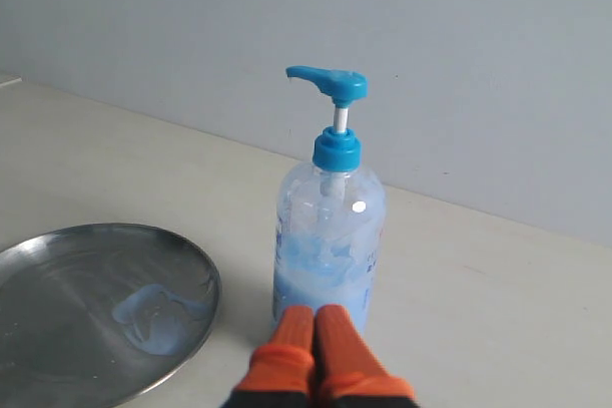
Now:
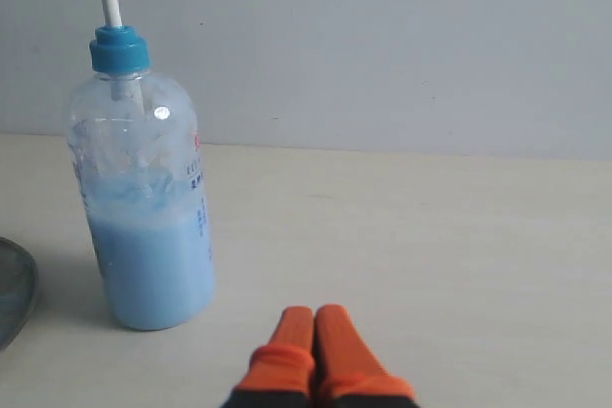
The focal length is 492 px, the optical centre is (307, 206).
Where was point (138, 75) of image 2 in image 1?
[347, 174]
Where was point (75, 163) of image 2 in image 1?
[279, 232]
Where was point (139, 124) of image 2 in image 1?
[338, 216]
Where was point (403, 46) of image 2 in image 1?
[605, 135]
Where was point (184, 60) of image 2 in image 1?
[374, 105]
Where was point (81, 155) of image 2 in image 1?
[286, 227]
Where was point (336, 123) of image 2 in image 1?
[508, 192]
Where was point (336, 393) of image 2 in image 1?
on the gripper
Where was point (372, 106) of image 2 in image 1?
[553, 185]
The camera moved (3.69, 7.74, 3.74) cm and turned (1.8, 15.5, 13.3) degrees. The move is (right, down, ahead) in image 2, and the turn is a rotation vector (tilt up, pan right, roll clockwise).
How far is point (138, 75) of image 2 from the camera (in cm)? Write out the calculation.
Same point in image 1: (347, 174)
Lens distortion: small
Corrected for the turn = (347, 174) rotated by (-1.8, -15.5, -13.3) degrees = (207, 196)
Parallax in y = 196 − 75 = 121 px
Pixels from centre = 196 − 206 = -10 px
Depth = (focal length × move down − pixels from centre × move ahead) ÷ parallax = (492 × 7.74 − (-10) × 3.74) ÷ 121 = (3808.08 − (-37.4)) ÷ 121 = 3845.48 ÷ 121 = 31.8 cm
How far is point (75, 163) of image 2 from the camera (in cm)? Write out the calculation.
Same point in image 1: (279, 232)
Lens distortion: small
Corrected for the turn = (279, 232) rotated by (-1.8, -15.5, -13.3) degrees = (150, 271)
Parallax in y = 271 − 163 = 108 px
Pixels from centre = 271 − 206 = 65 px
Depth = (focal length × move down − pixels from centre × move ahead) ÷ parallax = (492 × 7.74 − 65 × 3.74) ÷ 108 = (3808.08 − 243.1) ÷ 108 = 3564.98 ÷ 108 = 33.0 cm
